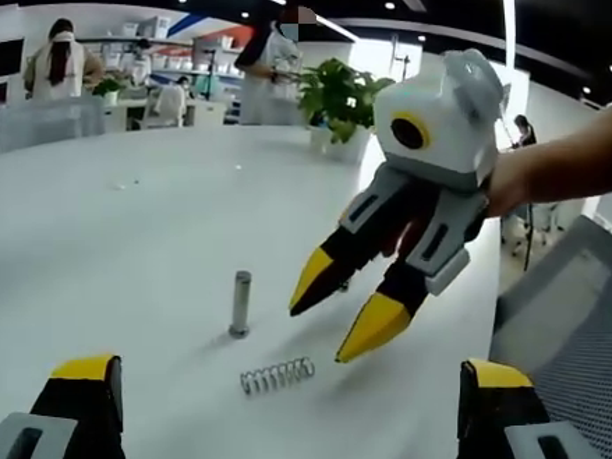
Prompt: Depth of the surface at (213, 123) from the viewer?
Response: 3.00 metres

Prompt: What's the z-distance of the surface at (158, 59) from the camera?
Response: 3.87 metres

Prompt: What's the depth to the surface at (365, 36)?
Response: 5.00 metres

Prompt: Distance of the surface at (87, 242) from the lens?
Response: 0.28 metres

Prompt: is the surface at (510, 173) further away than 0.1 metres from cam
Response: yes

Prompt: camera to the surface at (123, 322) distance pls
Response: 0.20 metres

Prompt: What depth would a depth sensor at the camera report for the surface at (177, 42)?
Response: 3.92 metres

